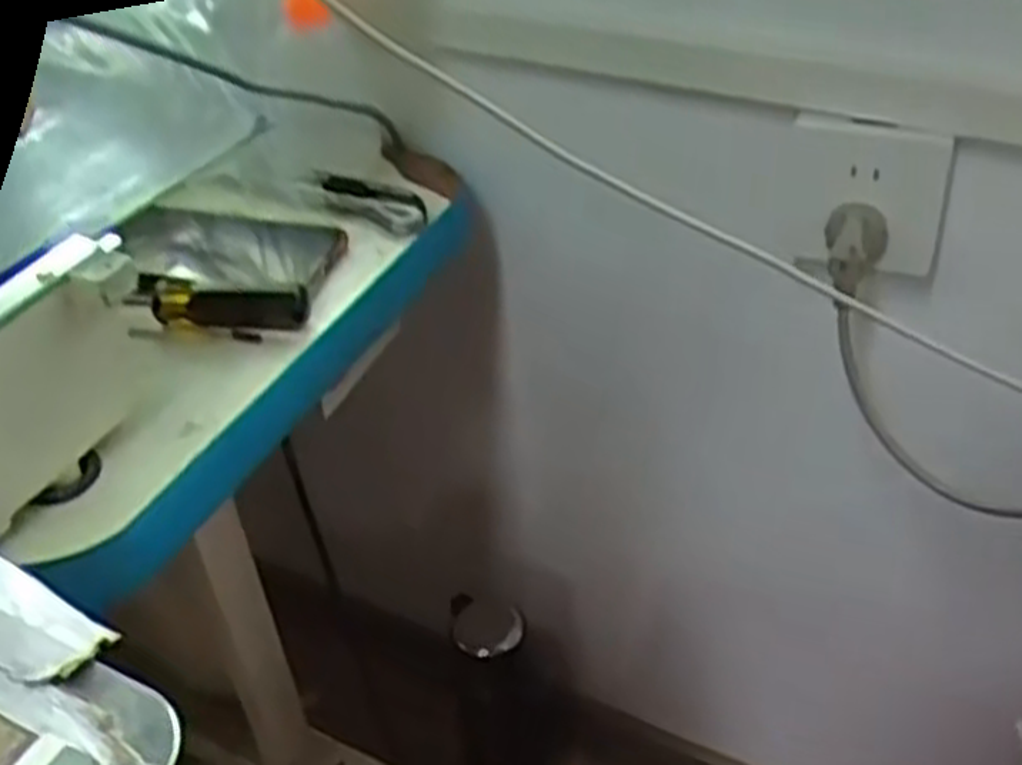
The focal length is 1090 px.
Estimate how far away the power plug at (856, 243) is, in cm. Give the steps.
Opposite edges: (852, 202), (852, 296)
True span across the view: about 5.4 cm
Span in pixels = 296 - 202 = 94 px
Depth = focal length * true span / span in pixels = 1090 * 5.4 / 94 = 62.6 cm
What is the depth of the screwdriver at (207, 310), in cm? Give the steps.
Opposite edges: (126, 303), (308, 307)
True span across the view: about 10.7 cm
Span in pixels = sqrt((308 - 126)^2 + (307 - 303)^2) = 182 px
Depth = focal length * true span / span in pixels = 1090 * 10.7 / 182 = 64.1 cm
